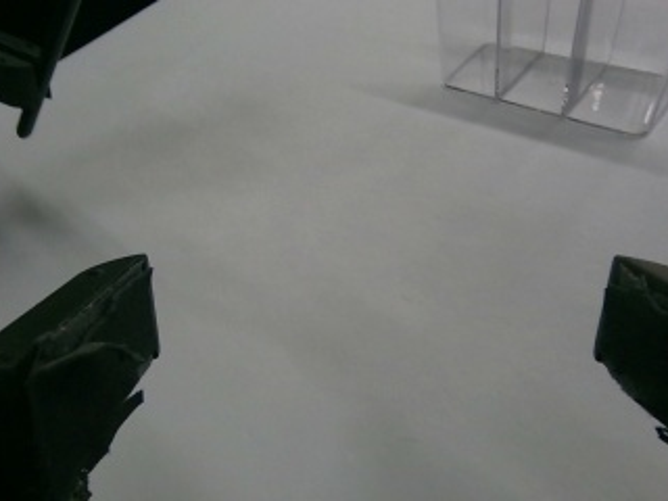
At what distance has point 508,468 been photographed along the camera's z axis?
0.533 ft

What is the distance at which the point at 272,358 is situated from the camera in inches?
8.37

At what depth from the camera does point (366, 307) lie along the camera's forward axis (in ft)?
0.71

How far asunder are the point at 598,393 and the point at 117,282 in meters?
0.17

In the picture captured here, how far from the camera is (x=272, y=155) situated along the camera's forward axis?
0.31m

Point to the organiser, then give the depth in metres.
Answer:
(570, 55), 0.229 metres

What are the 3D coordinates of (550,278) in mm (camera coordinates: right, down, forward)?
(97, 13, 204)

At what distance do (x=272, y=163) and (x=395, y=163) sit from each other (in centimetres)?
8.3

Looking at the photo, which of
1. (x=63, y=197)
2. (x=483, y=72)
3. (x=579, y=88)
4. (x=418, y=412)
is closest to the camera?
(x=418, y=412)

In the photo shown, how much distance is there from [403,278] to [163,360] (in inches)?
4.96

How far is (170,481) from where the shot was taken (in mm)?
188

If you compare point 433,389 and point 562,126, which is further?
point 562,126

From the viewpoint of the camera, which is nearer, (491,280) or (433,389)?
(433,389)

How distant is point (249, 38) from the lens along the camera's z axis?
42.5 centimetres

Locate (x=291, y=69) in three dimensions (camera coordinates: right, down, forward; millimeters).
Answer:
(-35, -148, 372)

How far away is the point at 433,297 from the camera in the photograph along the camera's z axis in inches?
8.35

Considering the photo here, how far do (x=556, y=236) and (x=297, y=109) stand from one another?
20.2 centimetres

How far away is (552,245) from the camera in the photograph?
21.4 cm
